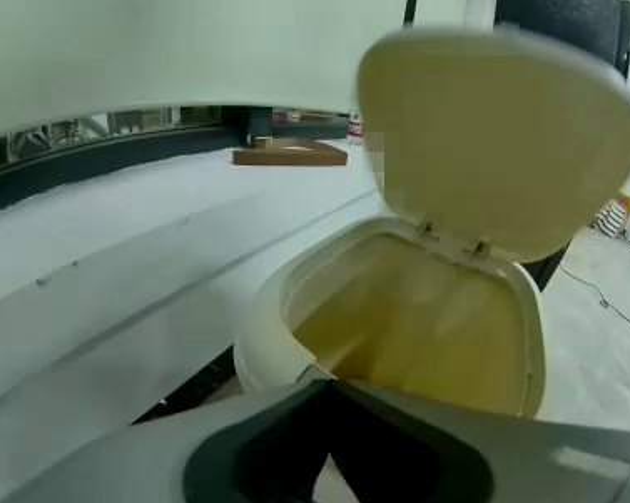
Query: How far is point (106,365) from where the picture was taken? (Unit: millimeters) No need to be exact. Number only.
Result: 240
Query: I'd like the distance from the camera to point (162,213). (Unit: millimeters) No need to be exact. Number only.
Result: 283
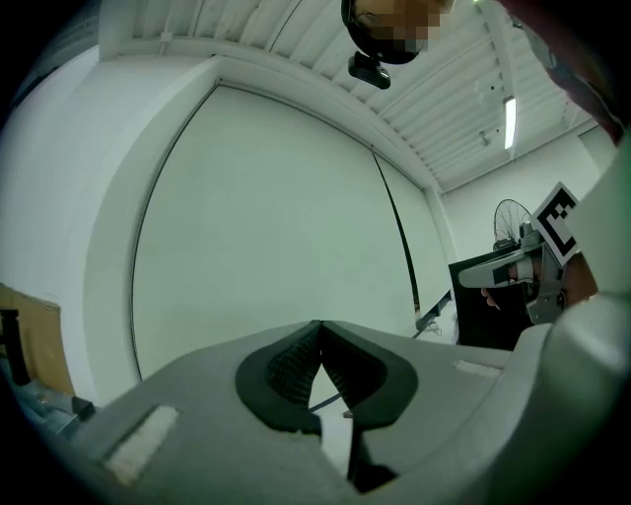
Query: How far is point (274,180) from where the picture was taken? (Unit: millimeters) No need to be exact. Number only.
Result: 699
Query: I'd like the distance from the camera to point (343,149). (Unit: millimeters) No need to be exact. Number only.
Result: 1195
